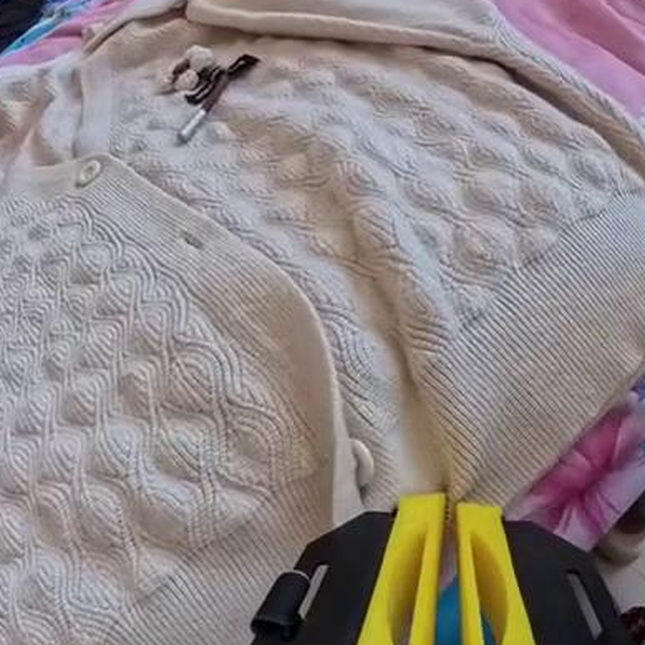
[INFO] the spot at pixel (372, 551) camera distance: 91 millimetres
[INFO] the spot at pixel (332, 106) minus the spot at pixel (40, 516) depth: 103 millimetres
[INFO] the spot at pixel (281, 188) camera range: 261 millimetres
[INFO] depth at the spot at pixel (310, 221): 237 millimetres
